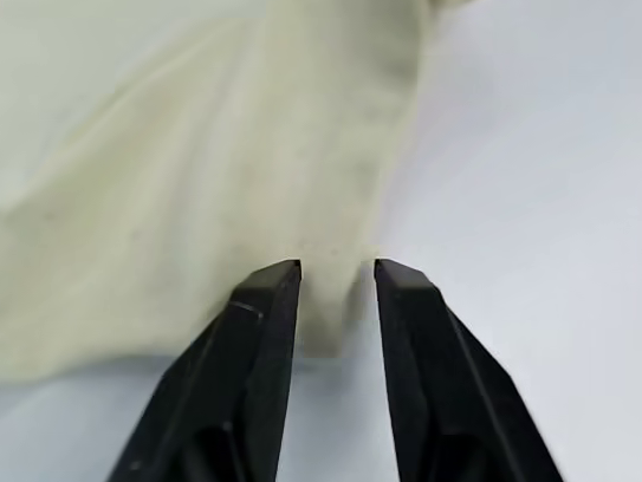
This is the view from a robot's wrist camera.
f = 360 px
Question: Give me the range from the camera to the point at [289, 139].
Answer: 11.8 cm.

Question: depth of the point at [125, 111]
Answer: 13.0 cm.

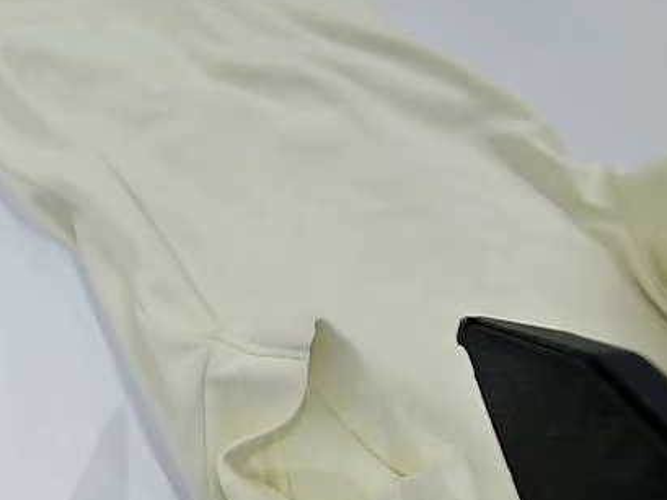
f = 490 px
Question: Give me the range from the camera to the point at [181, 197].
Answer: 23.6 cm.

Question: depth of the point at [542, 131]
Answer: 37.3 cm.

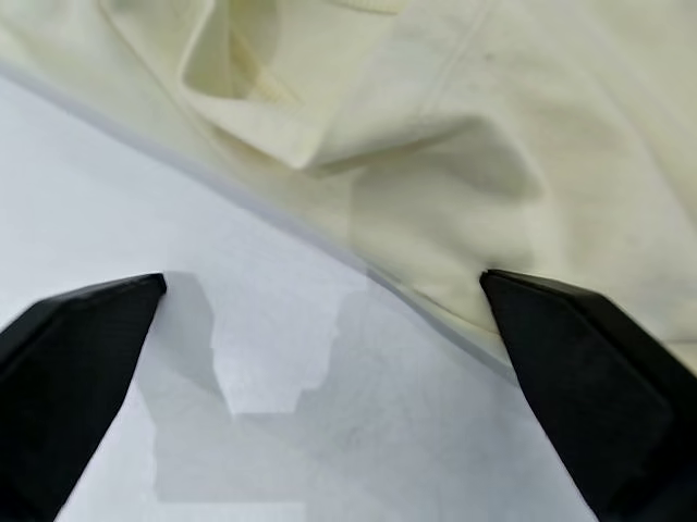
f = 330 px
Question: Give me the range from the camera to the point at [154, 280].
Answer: 9.1 cm.

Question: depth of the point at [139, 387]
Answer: 10.1 cm.

